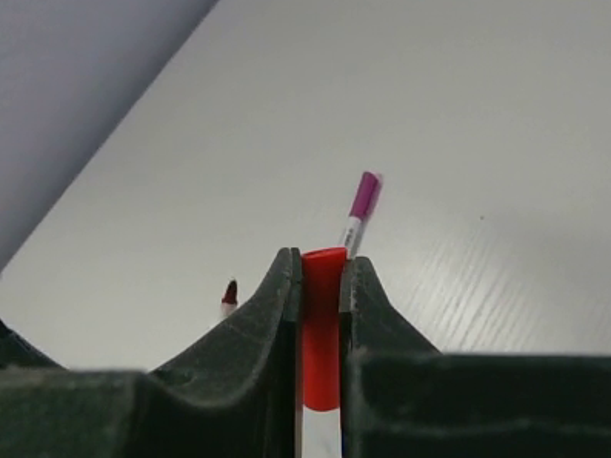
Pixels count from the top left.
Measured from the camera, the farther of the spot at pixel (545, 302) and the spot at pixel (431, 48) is the spot at pixel (431, 48).
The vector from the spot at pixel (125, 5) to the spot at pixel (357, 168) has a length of 44cm.
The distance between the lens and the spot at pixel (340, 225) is 47cm.
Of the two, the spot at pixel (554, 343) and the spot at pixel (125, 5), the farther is the spot at pixel (125, 5).
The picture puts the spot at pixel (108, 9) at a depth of 75cm.
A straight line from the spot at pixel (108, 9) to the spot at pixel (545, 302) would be 64cm long.
